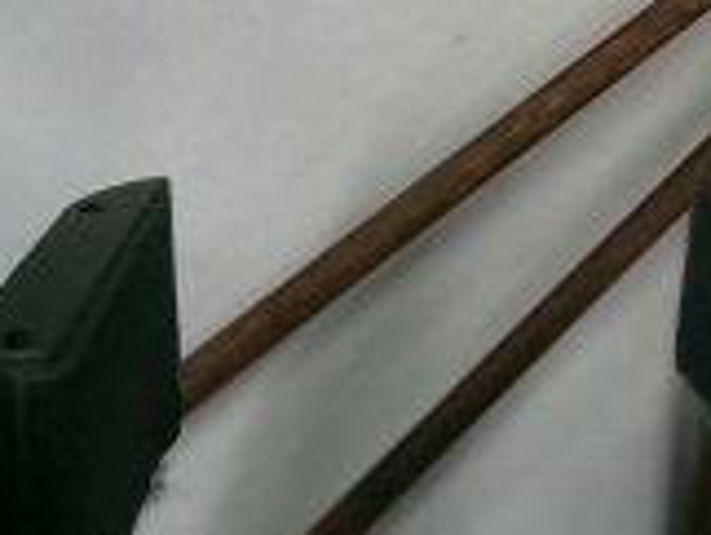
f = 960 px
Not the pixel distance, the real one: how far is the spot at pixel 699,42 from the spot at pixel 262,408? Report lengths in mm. 86 millimeters
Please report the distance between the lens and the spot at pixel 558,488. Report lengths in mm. 140 millimeters
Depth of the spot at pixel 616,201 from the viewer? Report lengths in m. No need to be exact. 0.14 meters
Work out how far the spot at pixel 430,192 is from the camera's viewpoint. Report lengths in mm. 142 millimeters
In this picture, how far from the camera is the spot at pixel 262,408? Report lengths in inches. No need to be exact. 6 inches
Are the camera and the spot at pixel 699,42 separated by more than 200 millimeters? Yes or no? No
